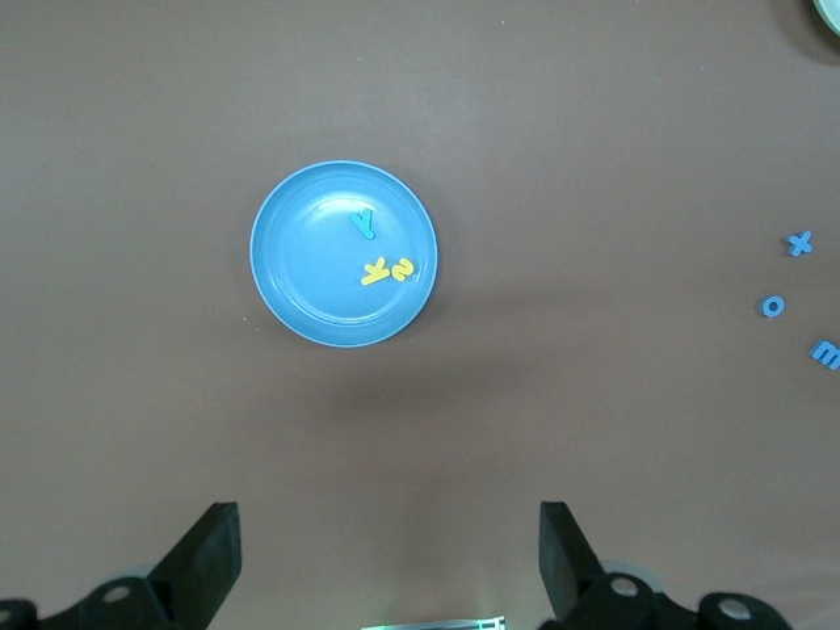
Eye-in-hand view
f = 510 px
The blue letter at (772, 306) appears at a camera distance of 0.586 m.
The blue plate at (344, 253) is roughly 0.197 m across.
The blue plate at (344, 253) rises 0.017 m from the table.
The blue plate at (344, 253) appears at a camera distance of 0.554 m.
